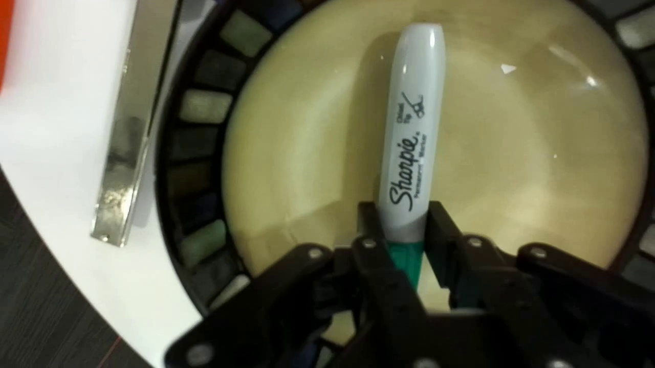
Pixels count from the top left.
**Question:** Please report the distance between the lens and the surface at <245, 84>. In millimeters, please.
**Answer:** 133 mm.

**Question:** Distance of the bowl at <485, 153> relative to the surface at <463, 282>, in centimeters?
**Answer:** 7.1 cm.

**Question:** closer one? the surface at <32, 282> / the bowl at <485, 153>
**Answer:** The bowl at <485, 153>.

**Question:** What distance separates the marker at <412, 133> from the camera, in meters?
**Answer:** 0.141 m.

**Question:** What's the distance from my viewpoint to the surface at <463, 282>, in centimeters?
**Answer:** 11.6 cm.

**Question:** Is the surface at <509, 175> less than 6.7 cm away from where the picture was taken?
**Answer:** Nope.

